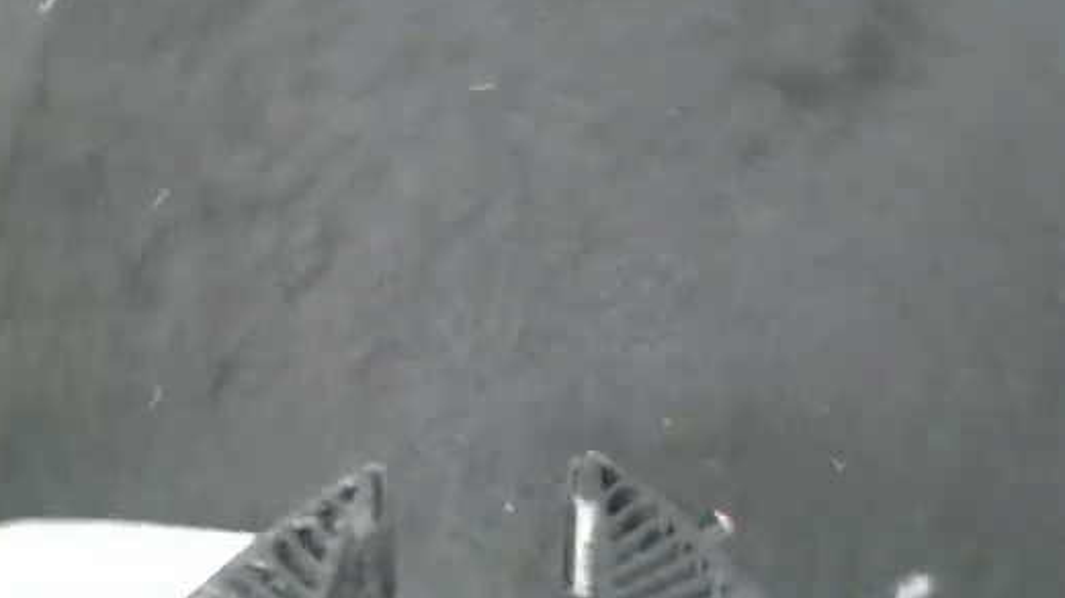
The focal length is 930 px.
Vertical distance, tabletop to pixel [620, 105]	0.000 metres.
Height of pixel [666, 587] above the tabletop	0.064 metres.
